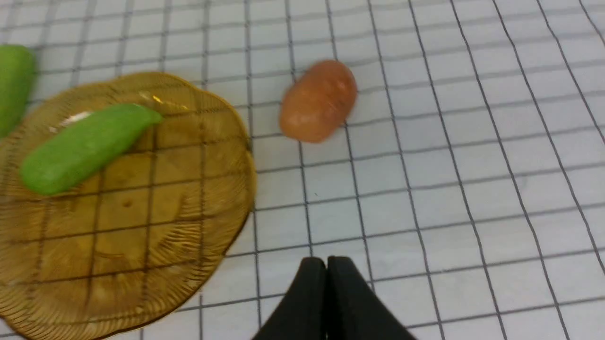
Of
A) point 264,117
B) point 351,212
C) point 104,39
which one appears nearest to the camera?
point 351,212

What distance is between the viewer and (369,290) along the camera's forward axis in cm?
9.3

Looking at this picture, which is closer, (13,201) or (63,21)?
(13,201)

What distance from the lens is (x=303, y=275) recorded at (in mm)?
103

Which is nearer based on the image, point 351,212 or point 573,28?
point 351,212

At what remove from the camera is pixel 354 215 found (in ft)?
1.274

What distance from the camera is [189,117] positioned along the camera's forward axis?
42.7cm

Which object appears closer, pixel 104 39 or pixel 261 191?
pixel 261 191

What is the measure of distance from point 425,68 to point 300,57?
13.6cm

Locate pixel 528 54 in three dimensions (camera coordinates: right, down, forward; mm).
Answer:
(233, -133, 463)

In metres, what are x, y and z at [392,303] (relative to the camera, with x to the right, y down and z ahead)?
(0.066, 0.104, 0.354)

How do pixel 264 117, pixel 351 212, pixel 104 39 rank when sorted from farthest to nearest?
pixel 104 39 > pixel 264 117 > pixel 351 212

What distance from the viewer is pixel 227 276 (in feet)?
1.209

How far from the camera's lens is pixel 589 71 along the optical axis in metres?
0.449

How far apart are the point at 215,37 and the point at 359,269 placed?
1.033 feet

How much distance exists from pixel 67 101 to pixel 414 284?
36.7 cm

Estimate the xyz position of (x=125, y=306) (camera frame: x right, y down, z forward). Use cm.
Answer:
(-15.4, 10.6, 35.6)

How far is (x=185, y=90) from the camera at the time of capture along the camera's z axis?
0.419 meters

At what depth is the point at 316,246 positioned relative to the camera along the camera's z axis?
1.237 feet

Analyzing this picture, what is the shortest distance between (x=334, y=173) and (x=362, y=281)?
313mm

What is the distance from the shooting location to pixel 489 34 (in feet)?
1.573

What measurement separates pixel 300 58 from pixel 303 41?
0.025m

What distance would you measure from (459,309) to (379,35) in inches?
12.03
